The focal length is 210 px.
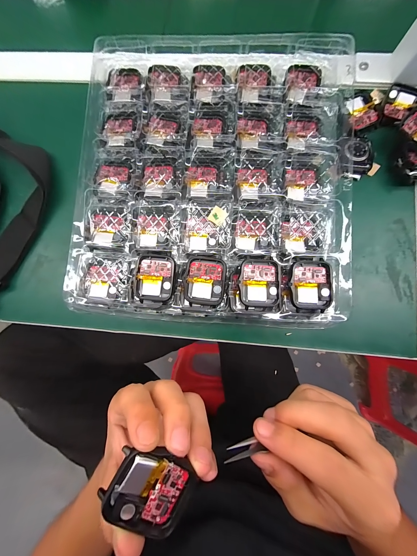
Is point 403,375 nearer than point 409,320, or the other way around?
point 409,320

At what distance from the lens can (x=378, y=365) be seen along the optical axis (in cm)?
80.2

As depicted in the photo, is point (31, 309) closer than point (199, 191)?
No

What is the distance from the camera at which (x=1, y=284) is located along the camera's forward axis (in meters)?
0.235

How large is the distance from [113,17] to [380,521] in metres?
1.373

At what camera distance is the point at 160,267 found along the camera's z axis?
0.665 ft

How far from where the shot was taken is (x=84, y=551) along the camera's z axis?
0.250 m

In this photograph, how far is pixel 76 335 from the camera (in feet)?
1.043

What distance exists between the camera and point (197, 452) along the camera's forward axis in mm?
128

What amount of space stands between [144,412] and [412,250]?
0.954 feet

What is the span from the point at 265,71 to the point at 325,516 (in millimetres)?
386

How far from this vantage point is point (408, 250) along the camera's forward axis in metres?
0.222

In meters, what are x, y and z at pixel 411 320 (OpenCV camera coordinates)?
(0.209, 0.043, 0.217)

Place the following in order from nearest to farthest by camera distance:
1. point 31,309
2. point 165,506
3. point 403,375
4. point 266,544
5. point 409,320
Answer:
point 165,506 → point 409,320 → point 31,309 → point 266,544 → point 403,375

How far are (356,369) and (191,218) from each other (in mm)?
1096

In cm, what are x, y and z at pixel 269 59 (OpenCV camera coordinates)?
(6.5, -23.3, 22.4)

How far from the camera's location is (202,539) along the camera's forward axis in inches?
10.40

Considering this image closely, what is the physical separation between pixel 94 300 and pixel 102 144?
16.8 centimetres

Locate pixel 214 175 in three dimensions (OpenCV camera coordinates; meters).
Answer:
(0.007, -0.107, 0.222)

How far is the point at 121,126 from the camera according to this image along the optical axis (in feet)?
0.763

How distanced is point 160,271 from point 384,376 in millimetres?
993

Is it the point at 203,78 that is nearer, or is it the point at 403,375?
the point at 203,78

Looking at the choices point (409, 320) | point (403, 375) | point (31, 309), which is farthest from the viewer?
point (403, 375)
